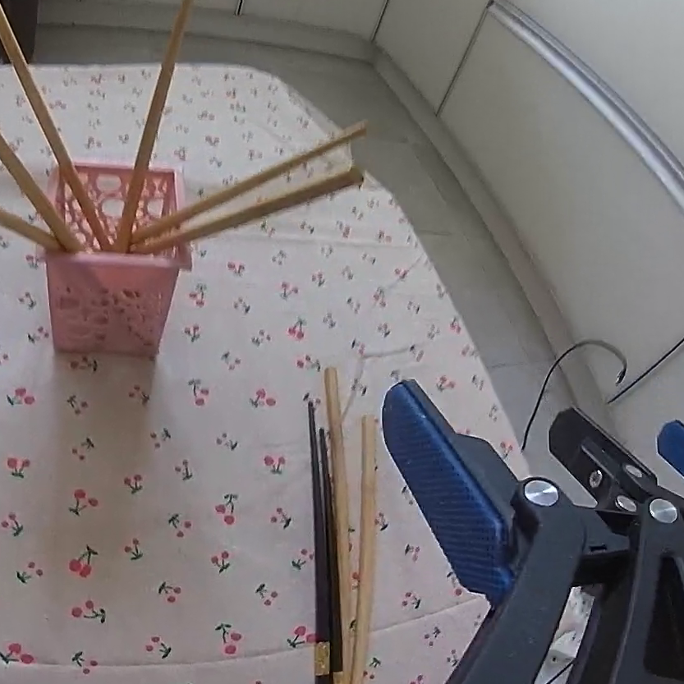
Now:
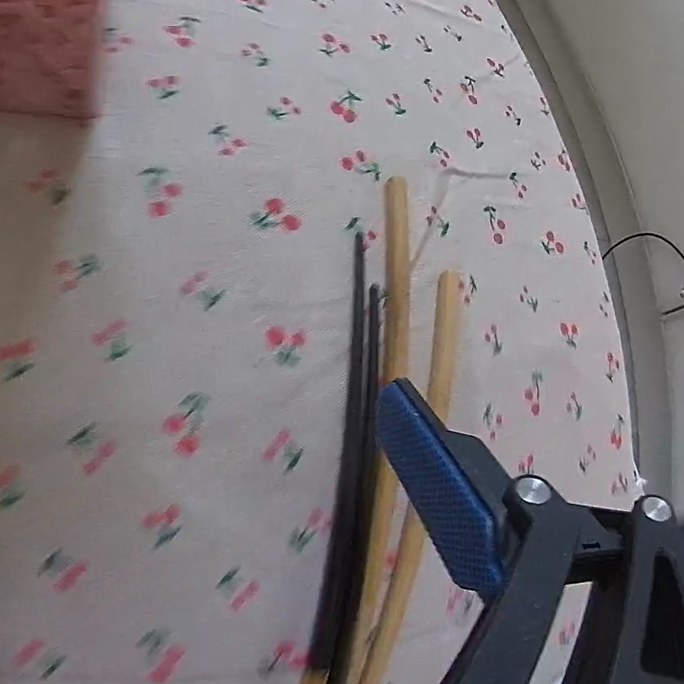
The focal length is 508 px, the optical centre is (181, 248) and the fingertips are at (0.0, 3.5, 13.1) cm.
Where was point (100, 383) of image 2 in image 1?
[180, 492]
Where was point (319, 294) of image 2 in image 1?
[291, 436]
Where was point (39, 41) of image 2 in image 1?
[133, 320]
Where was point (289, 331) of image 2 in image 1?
[276, 457]
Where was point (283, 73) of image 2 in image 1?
[259, 314]
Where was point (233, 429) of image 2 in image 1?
[252, 509]
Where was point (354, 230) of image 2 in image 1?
[307, 400]
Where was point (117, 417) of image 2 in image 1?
[191, 508]
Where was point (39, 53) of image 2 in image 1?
[132, 325]
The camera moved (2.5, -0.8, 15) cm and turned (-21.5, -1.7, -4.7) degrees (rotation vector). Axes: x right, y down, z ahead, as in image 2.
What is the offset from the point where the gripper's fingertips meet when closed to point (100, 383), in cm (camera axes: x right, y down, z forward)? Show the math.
Match in image 1: (180, 492)
Lens distortion: too large to triangulate
Estimated depth ≈ 14.7 cm
Right of the camera = (x - centre x) × depth / focal length = (100 - 181) × 14.7 / 508 = -2.3 cm
Down from the camera = (y - centre y) × depth / focal length = (383 - 248) × 14.7 / 508 = 3.9 cm
Offset = (right, down, depth) - fingertips = (-2.3, 3.9, 14.7) - (0.0, 3.5, 13.1) = (-2.3, 0.4, 1.6) cm
Between the fingers? maybe
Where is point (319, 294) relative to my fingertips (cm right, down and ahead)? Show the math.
Match in image 1: (291, 436)
Lens distortion: too large to triangulate
Estimated depth ≈ 17.0 cm
Right of the camera ≈ 4.8 cm
Down from the camera ≈ 1.6 cm
Offset = (right, down, depth) - fingertips = (4.8, 1.6, 17.0) - (0.0, 3.5, 13.1) = (4.8, -1.9, 3.9) cm
Between the fingers? no
